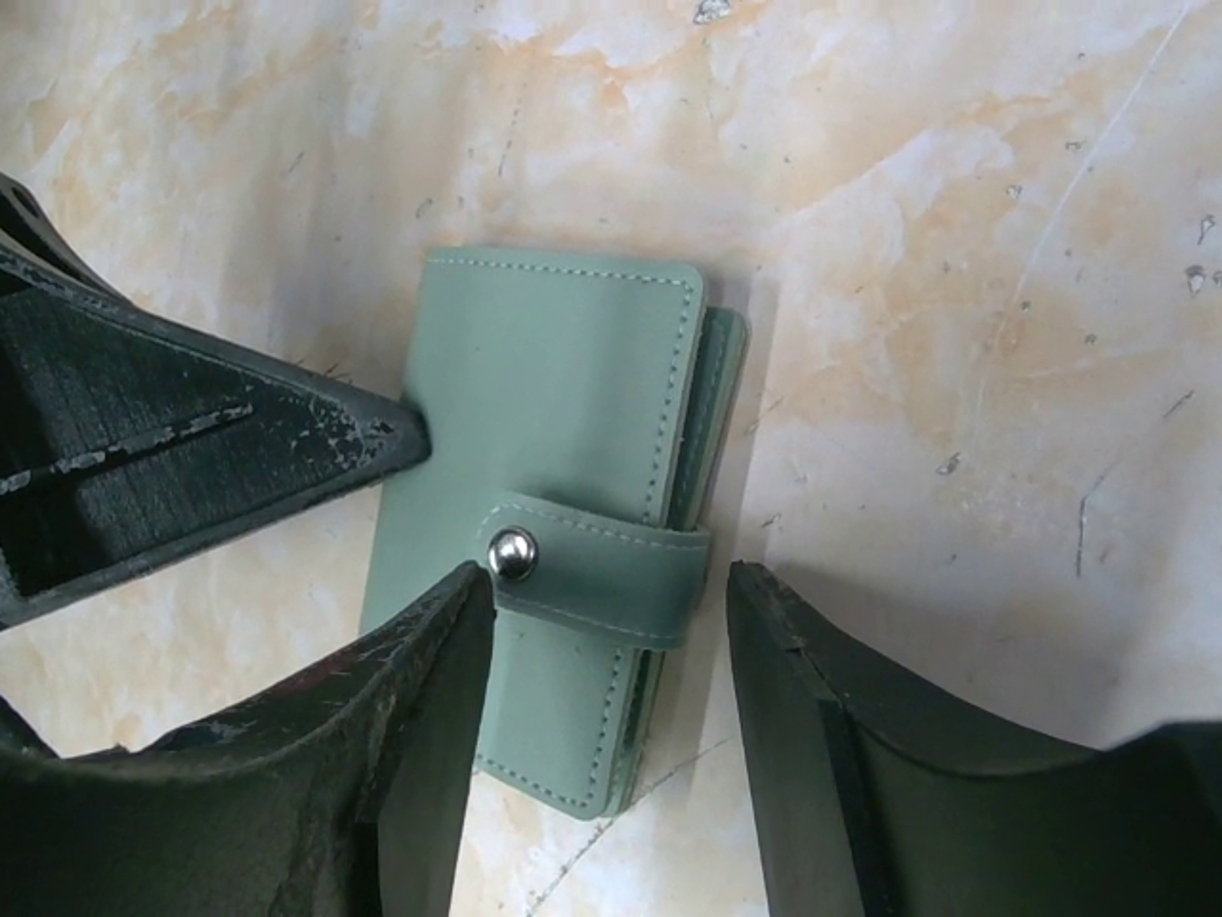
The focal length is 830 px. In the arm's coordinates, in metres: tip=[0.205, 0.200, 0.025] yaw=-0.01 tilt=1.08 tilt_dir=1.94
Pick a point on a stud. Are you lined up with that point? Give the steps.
Stud: pixel (510, 553)
Where the gripper would land, going straight down: (614, 577)
Offset right in the picture ≈ -0.019 m
Offset up in the picture ≈ 0.005 m
Picture right, in the arm's axes = (cos(yaw), sin(yaw)) = (cos(-0.01), sin(-0.01)) = (1.000, -0.010)
Picture up, in the arm's axes = (-sin(yaw), cos(yaw)) = (0.010, 1.000)
Move = offset right * picture right + offset up * picture up = -0.019 * (1.000, -0.010) + 0.005 * (0.010, 1.000) = (-0.019, 0.005) m
Goal = tip + move = (0.205, 0.200) + (-0.019, 0.005) = (0.186, 0.205) m
Length of the move = sqrt((-0.019)^2 + 0.005^2) = 0.01965 m
Lined up (within 0.02 m)? 0.01965 < 0.02, so yes
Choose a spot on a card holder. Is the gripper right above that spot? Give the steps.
Card holder: pixel (543, 421)
Where the gripper would land, going straight down: (614, 577)
Offset right in the picture ≈ -0.018 m
Offset up in the picture ≈ 0.030 m
Picture right, in the arm's axes = (cos(yaw), sin(yaw)) = (cos(-0.01), sin(-0.01)) = (1.000, -0.010)
Picture up, in the arm's axes = (-sin(yaw), cos(yaw)) = (0.010, 1.000)
Move = offset right * picture right + offset up * picture up = -0.018 * (1.000, -0.010) + 0.030 * (0.010, 1.000) = (-0.018, 0.030) m
Goal = tip + move = (0.205, 0.200) + (-0.018, 0.030) = (0.187, 0.230) m
Length of the move = sqrt((-0.018)^2 + 0.030^2) = 0.035 m
Lined up (within 0.02 m)? 0.035 >= 0.02, so no
